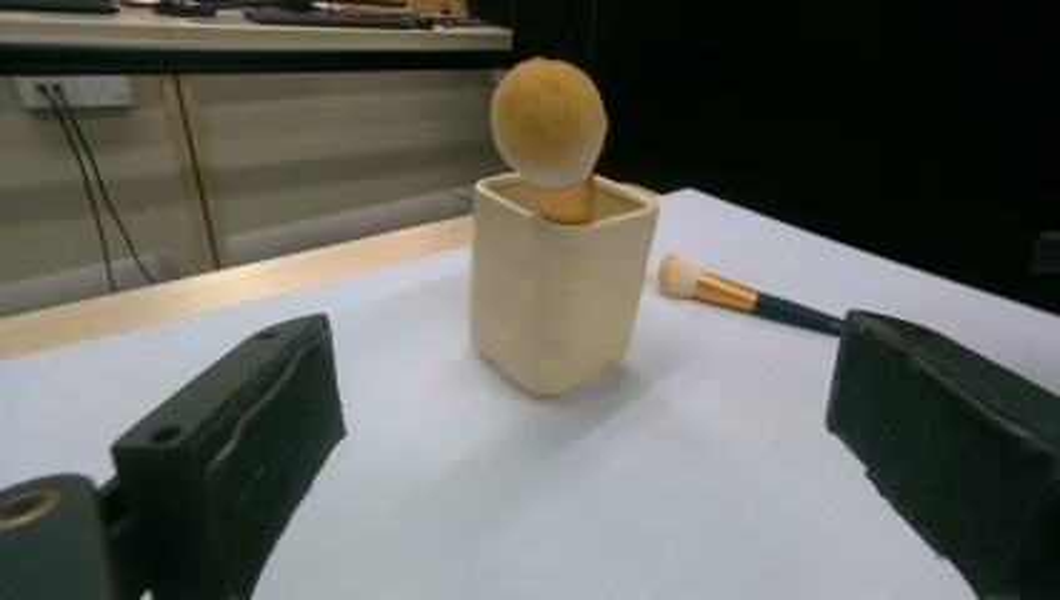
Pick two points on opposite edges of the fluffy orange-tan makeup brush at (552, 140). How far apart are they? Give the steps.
Actual span ≈ 4.5 cm
Opposite edges: (494, 130), (602, 149)
Apparent span = √((602 − 494)² + (149 − 130)²) = 110 px
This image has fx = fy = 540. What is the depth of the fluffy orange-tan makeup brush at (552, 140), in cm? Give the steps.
Distance from the camera = focal length × actual span / apparent span = 540 × 4.5 / 110 = 22.1 cm
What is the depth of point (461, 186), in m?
1.870
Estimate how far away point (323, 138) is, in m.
1.464
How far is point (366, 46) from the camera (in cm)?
107.0
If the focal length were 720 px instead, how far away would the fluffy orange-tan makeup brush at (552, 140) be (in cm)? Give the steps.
Distance from the camera = focal length × actual span / apparent span = 720 × 4.5 / 110 = 29.5 cm
